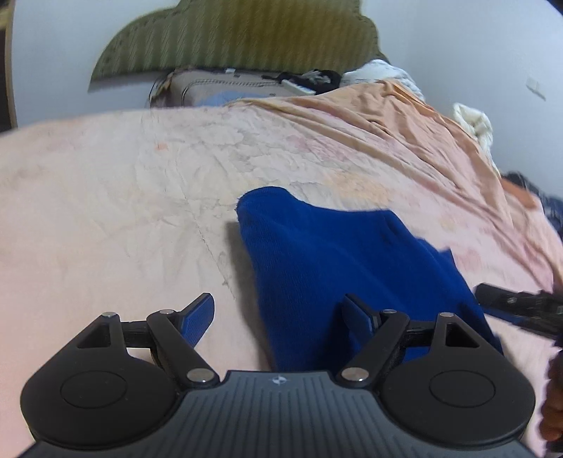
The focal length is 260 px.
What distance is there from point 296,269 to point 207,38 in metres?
1.307

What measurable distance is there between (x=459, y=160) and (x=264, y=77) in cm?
101.4

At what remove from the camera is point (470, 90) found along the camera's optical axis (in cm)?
131.5

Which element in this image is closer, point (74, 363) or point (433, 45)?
point (74, 363)

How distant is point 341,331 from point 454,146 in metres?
0.664

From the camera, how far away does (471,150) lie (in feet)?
1.756

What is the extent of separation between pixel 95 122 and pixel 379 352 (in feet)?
1.881

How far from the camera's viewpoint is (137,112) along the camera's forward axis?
0.452 metres

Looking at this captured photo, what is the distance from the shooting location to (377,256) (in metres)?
0.234

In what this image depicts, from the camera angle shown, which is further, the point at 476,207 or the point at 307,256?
the point at 476,207

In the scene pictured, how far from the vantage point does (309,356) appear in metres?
0.144

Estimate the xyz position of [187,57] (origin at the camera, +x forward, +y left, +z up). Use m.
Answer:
(1.005, 0.440, 0.853)

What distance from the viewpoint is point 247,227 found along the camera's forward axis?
22.2cm

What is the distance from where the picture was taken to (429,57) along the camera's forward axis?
4.902 feet

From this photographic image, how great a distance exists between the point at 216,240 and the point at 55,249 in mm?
167

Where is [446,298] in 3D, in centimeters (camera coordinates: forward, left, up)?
(19.4, -14.9, -5.6)

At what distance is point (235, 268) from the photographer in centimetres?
22.4

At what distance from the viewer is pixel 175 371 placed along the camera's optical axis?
0.061m

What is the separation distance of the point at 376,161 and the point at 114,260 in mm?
441

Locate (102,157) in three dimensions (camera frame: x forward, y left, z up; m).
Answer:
(0.309, 0.257, 0.113)

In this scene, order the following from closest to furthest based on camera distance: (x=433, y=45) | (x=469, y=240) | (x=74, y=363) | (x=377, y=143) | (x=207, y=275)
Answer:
(x=74, y=363) → (x=207, y=275) → (x=469, y=240) → (x=377, y=143) → (x=433, y=45)

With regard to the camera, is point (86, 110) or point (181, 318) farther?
point (86, 110)

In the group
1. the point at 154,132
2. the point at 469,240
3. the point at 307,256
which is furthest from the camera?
the point at 154,132
